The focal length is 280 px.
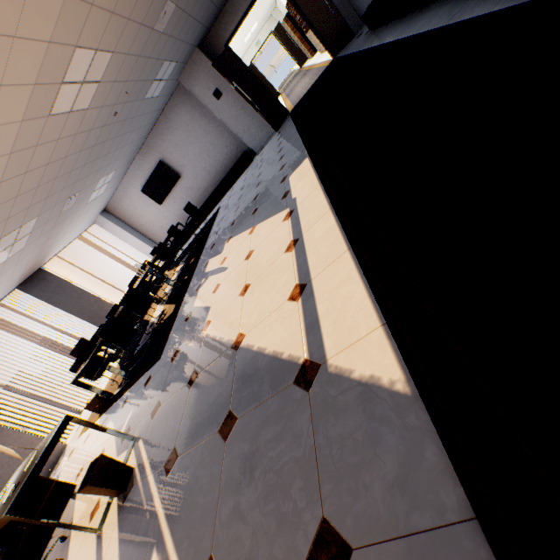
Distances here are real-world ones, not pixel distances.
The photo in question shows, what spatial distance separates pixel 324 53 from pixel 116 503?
1473cm

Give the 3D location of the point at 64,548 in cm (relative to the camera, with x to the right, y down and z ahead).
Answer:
(-225, 279, 292)

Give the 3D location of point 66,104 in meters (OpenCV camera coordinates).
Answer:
(-3.05, -2.50, 3.99)

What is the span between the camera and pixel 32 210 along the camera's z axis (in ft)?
17.3

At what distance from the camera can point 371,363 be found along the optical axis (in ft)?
4.28

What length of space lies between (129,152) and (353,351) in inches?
379

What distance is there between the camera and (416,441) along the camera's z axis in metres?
0.98

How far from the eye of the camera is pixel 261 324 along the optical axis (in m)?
2.37

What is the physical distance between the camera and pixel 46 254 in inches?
308

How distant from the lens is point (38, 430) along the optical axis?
4878cm

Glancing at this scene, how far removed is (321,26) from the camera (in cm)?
764

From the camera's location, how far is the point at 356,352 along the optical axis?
4.63 feet

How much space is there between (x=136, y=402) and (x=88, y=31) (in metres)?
4.79

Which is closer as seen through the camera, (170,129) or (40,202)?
(40,202)

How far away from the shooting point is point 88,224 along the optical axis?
9.93 metres

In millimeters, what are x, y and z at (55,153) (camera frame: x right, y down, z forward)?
(-3710, -2090, 4629)

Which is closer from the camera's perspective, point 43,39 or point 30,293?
point 43,39

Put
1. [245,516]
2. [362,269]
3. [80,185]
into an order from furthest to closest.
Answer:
[80,185] → [362,269] → [245,516]

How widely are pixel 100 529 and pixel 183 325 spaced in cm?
239

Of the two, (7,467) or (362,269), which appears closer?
(362,269)

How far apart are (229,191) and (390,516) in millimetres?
9789

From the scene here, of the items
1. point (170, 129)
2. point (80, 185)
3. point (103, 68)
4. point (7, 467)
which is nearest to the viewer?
point (103, 68)

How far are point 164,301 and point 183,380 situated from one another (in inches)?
150
